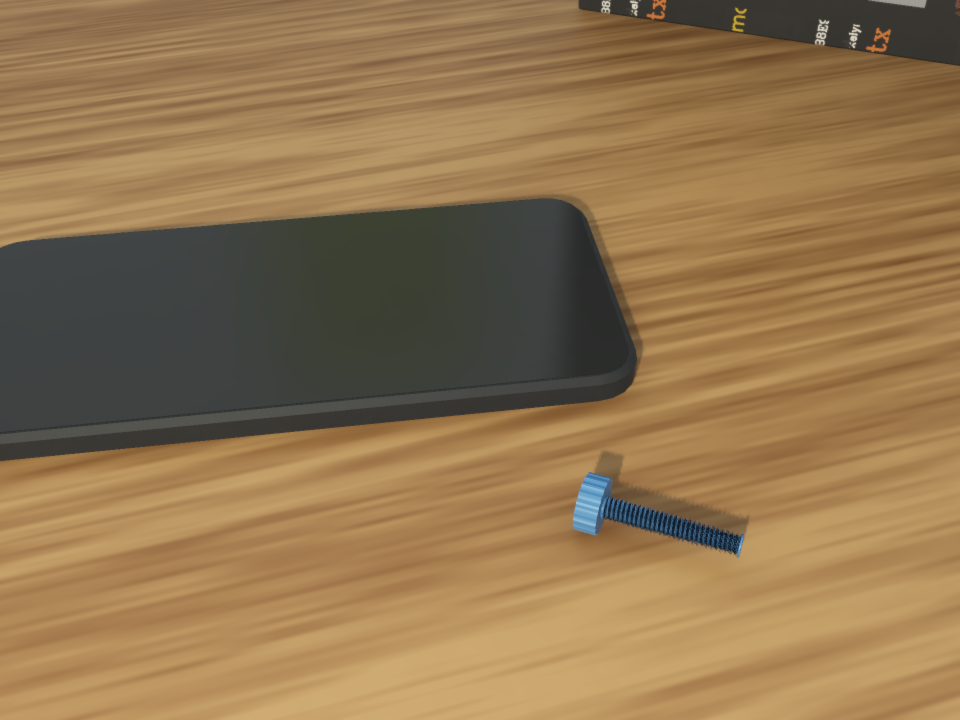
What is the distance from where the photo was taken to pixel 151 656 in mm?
201

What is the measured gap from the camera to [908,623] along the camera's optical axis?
0.671 feet

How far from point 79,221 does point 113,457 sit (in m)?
0.099

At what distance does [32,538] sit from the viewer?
222 millimetres

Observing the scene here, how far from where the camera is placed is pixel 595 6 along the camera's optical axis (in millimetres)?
413

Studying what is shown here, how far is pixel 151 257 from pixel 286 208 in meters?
0.047

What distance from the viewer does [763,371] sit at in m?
0.259

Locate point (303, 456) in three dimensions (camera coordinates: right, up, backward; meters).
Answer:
(-0.039, -0.021, -0.239)

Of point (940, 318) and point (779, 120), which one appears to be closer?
point (940, 318)

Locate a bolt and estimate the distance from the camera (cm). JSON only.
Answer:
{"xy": [610, 509], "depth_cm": 21.7}

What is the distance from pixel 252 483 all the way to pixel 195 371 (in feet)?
0.107

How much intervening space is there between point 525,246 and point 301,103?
0.392 ft

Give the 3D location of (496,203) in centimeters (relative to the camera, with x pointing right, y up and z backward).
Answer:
(0.5, 4.3, -30.0)

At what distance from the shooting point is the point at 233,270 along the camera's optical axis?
277 millimetres

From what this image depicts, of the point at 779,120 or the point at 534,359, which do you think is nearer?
the point at 534,359

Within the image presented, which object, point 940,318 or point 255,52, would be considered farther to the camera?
point 255,52

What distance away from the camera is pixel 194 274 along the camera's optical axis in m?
0.276

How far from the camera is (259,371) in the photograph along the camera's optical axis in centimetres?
24.8
